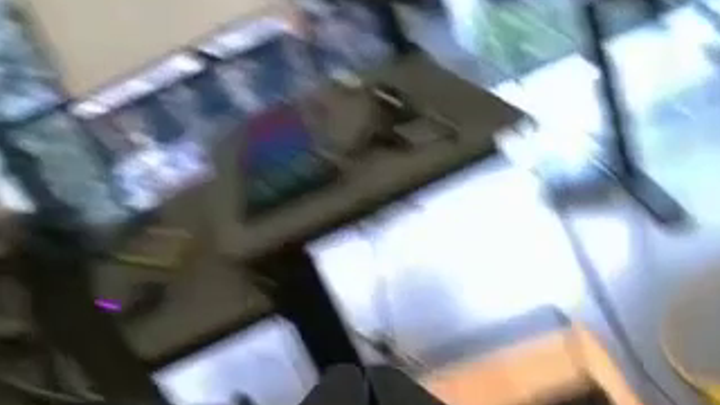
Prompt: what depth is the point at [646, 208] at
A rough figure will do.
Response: 2.45 metres

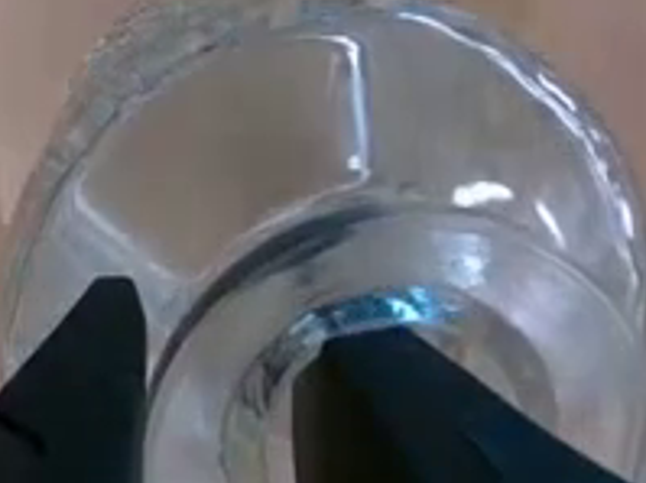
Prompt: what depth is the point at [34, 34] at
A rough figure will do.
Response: 0.28 metres

